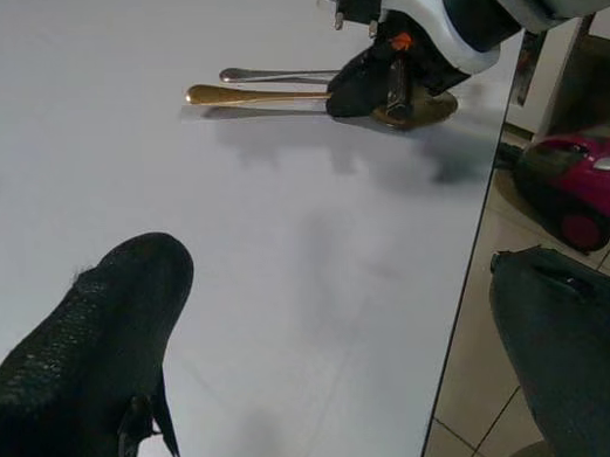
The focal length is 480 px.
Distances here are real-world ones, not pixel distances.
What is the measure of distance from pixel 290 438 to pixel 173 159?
20.2cm

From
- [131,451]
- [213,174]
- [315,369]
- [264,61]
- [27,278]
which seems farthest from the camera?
[264,61]

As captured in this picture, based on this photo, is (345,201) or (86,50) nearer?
(345,201)

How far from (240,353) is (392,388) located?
0.235 feet

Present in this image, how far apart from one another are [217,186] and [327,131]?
89mm

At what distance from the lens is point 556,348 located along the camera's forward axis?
7.9 centimetres

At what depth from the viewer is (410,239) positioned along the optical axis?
0.881ft

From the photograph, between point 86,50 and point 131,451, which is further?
point 86,50

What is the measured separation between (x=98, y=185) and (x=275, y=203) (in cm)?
12.0

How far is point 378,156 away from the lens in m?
0.32

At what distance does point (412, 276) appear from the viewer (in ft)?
0.83

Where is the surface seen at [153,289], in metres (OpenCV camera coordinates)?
(-0.026, 0.010, 0.080)

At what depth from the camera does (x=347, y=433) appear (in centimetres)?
20.0

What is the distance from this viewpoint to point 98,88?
394 mm

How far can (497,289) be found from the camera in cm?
10.2

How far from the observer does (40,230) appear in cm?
28.5

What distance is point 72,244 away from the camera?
27.6 cm

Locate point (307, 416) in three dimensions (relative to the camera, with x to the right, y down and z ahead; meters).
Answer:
(0.001, 0.081, 0.205)

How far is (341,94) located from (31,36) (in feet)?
1.16

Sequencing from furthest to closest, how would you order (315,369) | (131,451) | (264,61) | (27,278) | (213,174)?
(264,61) > (213,174) > (27,278) > (315,369) > (131,451)

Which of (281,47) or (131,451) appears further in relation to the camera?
(281,47)

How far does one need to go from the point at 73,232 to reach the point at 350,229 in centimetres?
16.6

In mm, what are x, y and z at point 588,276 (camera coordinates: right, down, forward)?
(48, 8, 80)
